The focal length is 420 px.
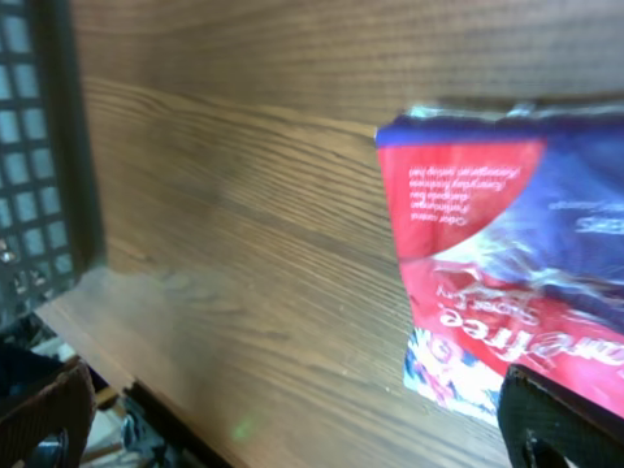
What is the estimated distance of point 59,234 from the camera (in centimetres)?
41.1

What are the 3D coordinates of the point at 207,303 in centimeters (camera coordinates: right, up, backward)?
(-9.4, -6.2, -37.4)

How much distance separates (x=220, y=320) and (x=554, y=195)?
0.970 feet

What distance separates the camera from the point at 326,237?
26.9 centimetres

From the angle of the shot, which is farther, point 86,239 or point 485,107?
point 86,239

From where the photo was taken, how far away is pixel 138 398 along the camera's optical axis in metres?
0.512

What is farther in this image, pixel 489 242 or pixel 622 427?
pixel 489 242

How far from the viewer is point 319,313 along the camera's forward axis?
0.962 ft

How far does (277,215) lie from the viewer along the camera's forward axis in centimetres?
28.9

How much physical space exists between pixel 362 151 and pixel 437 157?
8.5 cm

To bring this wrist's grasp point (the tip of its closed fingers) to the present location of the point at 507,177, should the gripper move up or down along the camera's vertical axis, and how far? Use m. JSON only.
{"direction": "up", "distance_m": 0.053}

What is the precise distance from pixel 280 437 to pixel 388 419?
12.7 centimetres

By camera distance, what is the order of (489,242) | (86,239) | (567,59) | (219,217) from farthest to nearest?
(86,239) → (219,217) → (567,59) → (489,242)

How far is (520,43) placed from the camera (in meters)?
0.177

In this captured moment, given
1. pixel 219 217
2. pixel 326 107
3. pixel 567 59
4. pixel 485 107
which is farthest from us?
pixel 219 217

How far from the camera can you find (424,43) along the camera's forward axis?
200 millimetres

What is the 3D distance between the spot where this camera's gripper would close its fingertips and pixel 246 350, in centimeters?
27.6

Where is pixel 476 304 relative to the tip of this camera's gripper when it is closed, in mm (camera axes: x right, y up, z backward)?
(64, 9, -62)

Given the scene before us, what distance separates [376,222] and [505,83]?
0.096m

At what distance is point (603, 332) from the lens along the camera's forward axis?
0.134 metres

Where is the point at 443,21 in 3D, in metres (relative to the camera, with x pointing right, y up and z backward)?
(0.060, 0.096, -0.192)

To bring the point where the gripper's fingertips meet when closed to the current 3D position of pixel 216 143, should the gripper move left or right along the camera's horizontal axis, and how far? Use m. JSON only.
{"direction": "left", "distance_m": 0.066}

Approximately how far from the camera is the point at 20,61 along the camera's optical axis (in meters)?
0.339

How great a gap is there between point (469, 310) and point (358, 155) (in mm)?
113

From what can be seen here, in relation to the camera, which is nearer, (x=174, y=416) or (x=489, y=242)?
(x=489, y=242)

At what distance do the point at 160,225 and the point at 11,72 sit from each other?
174 millimetres

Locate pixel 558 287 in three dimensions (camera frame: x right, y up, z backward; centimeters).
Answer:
(8.0, -1.7, -13.9)
